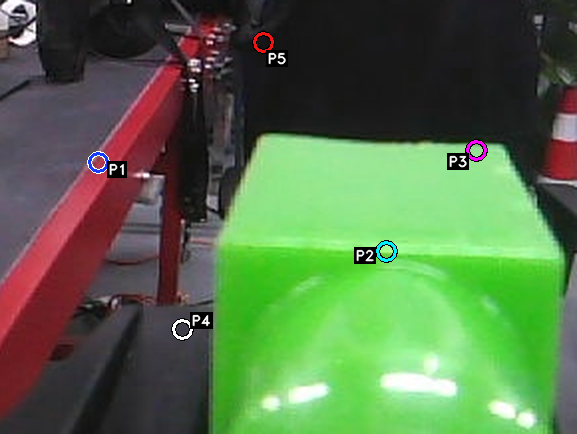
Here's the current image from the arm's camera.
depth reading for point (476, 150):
119mm
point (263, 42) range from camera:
1720mm
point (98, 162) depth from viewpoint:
1257mm
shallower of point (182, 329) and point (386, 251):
Point (386, 251)
